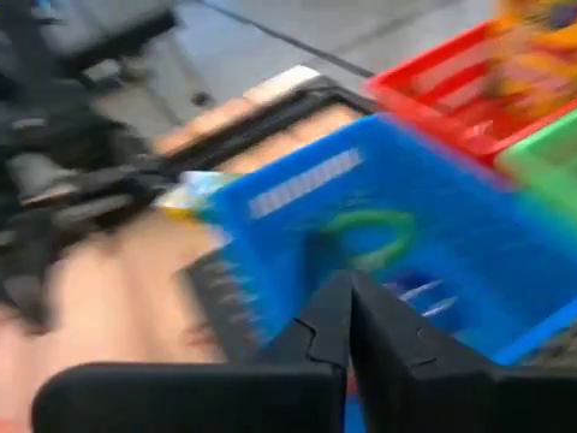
**how far away is point (177, 183) from the camera in this shot
Tell me briefly.**
22.0 in from the camera.

**Depth to point (73, 52), please. Tell me briefly.**
Roughly 31.4 in from the viewpoint.

**Distance from camera: which is greater, point (284, 371) or point (335, 184)? Answer in a sentence.**
It would be point (335, 184).

**From the camera, how far is point (206, 239)? Tell me briefly.**
About 19.2 in.

**What distance separates point (79, 248) from the camera? Tell me briefly.**
About 21.6 in.

**Tell me if point (516, 18) is nearer to the camera than 6.8 in. Answer yes or no.**
no

